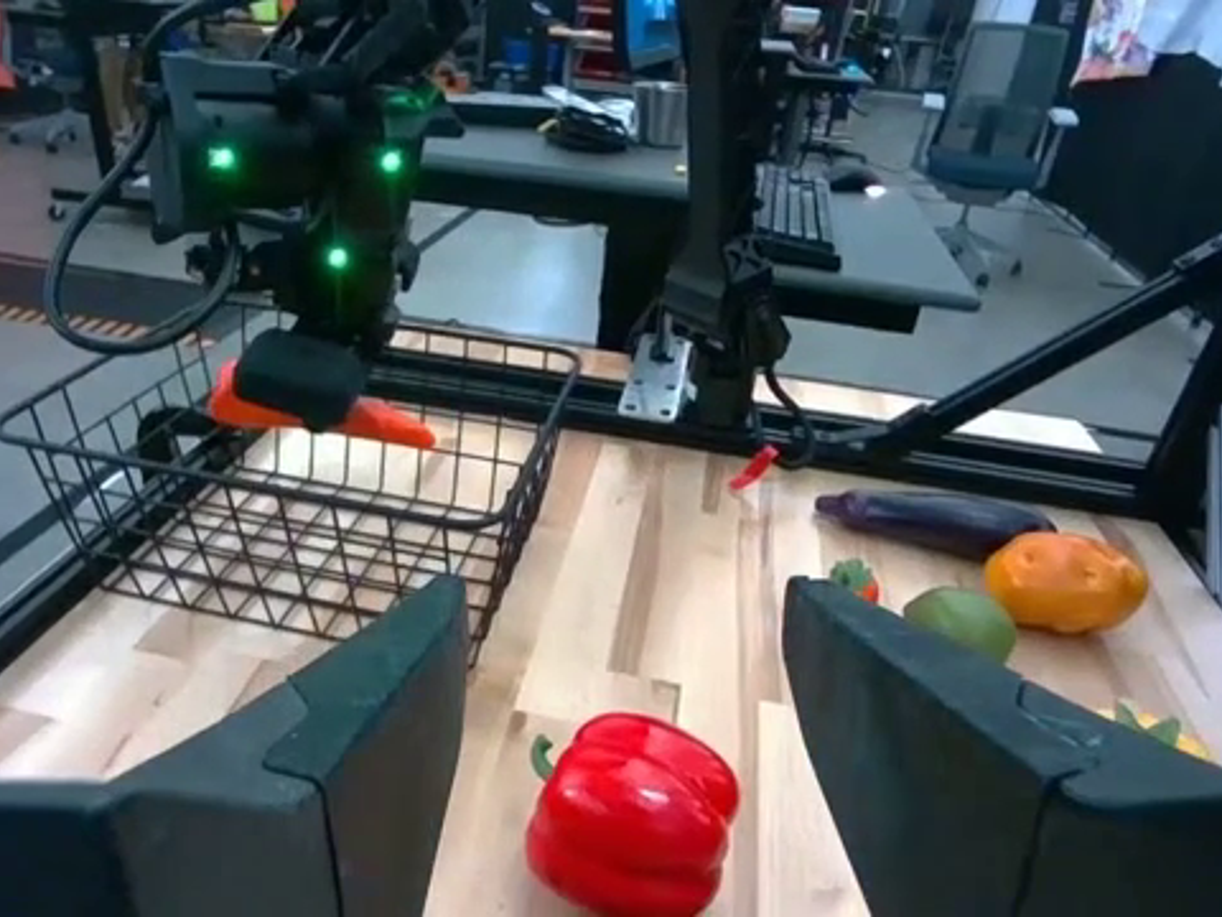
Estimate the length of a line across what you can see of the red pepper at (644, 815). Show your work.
Physical size ≈ 7.8 cm
Opposite edges: (537, 809), (730, 821)
Size in pixels = √((730 − 537)² + (821 − 809)²) = 193 px
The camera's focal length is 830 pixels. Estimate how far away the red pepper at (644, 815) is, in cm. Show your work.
Depth = focal length × physical size / size in pixels = 830 × 7.8 / 193 = 33.5 cm
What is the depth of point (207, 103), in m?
0.354
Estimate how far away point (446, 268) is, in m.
3.605
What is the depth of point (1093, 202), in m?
4.724
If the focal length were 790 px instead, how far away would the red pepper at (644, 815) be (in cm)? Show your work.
Depth = focal length × physical size / size in pixels = 790 × 7.8 / 193 = 31.9 cm
